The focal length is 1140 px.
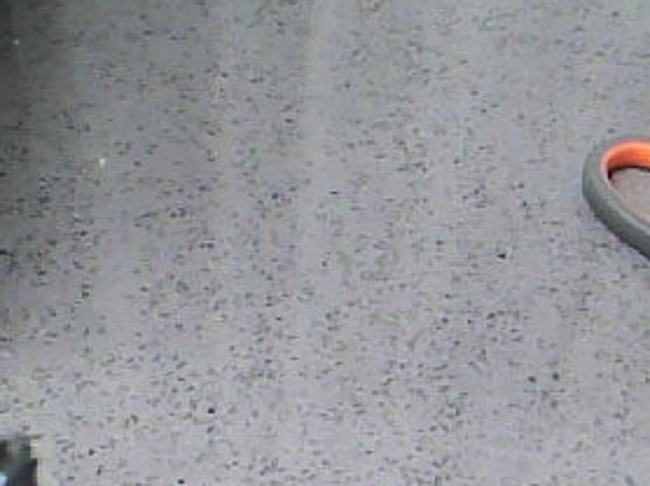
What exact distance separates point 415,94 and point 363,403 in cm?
14.0

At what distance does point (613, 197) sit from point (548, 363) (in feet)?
0.228

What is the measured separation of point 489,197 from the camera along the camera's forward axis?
0.387m

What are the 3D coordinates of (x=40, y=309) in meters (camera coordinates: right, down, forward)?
(-0.083, 0.019, 0.341)

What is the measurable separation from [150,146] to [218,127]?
0.082ft

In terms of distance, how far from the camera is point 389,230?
0.373 metres

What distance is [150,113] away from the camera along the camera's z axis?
404 millimetres

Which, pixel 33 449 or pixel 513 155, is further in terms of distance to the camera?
pixel 513 155

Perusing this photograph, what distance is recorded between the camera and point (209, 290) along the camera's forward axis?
35.1 centimetres

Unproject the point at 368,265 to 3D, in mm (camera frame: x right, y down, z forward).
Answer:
(14, 7, 362)

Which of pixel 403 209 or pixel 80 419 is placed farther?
pixel 403 209

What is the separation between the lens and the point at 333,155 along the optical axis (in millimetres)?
395

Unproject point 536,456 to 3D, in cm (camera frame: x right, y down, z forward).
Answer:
(5.9, 5.9, 31.7)

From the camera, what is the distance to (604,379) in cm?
33.7

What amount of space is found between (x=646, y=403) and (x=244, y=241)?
0.133 meters

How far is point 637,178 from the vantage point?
1.300ft

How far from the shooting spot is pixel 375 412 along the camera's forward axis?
1.062 ft

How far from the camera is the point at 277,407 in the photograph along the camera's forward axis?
0.323 meters

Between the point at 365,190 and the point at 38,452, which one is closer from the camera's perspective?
the point at 38,452

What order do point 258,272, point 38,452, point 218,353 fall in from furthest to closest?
point 258,272, point 218,353, point 38,452

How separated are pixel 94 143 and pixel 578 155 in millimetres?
169

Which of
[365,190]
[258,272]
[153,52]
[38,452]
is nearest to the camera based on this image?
[38,452]

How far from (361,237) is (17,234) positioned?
107 mm
